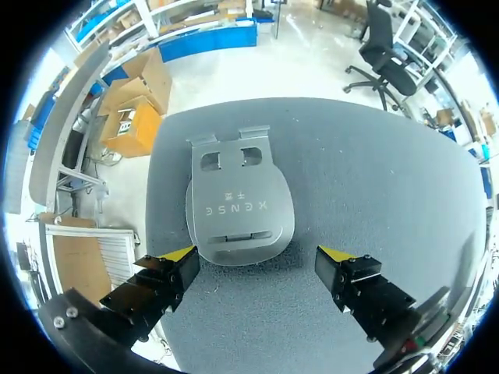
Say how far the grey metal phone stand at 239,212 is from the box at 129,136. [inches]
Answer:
Approximately 39.9 inches
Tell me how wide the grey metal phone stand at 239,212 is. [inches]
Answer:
Approximately 3.4 inches
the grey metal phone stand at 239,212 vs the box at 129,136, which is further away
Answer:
The box
